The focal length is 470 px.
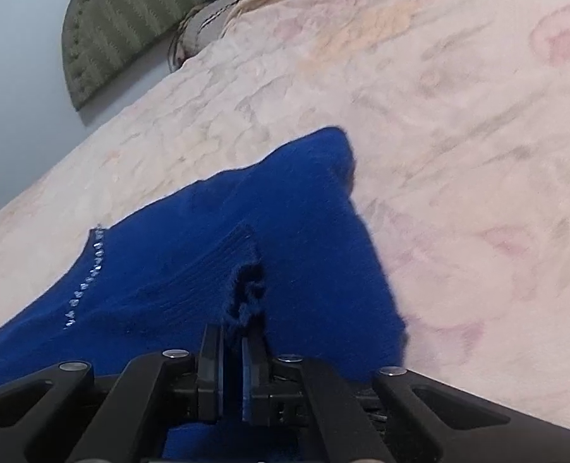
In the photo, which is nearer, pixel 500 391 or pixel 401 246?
pixel 500 391

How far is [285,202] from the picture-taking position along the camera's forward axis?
0.686 ft

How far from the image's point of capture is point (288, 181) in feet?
0.717

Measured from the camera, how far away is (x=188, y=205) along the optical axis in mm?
280

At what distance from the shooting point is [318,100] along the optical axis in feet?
0.983

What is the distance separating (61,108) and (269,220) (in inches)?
56.84

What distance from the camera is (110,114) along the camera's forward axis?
1449mm

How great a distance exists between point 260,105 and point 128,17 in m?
1.201

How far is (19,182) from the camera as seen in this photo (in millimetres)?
1445

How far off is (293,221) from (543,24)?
166 mm

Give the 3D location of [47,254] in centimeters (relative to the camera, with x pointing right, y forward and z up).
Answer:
(-22.8, 41.3, -2.3)

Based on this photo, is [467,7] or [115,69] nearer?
[467,7]

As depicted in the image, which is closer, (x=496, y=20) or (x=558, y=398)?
(x=558, y=398)

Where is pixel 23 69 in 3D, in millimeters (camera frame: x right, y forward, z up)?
(-841, 1292, 531)

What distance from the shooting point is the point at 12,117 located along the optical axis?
4.408 feet

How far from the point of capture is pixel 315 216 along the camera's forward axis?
0.193 m

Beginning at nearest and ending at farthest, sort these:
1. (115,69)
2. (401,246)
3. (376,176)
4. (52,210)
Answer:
(401,246)
(376,176)
(52,210)
(115,69)

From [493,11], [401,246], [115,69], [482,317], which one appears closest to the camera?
[482,317]

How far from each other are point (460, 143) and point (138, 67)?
56.26 inches

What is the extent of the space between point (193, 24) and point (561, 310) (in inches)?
50.63

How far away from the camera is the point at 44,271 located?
0.386 meters

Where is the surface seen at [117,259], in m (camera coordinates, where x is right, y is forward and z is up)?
(-0.108, 0.291, -0.019)
